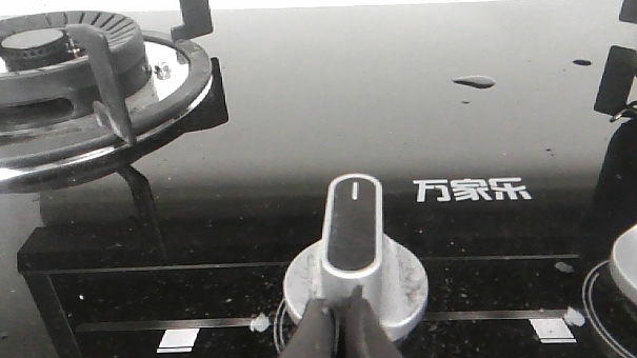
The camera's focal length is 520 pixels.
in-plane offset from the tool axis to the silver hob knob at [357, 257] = right: 0.006 metres, up: 0.010 metres
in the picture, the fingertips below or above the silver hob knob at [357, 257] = below
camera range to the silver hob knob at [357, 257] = 0.131 metres
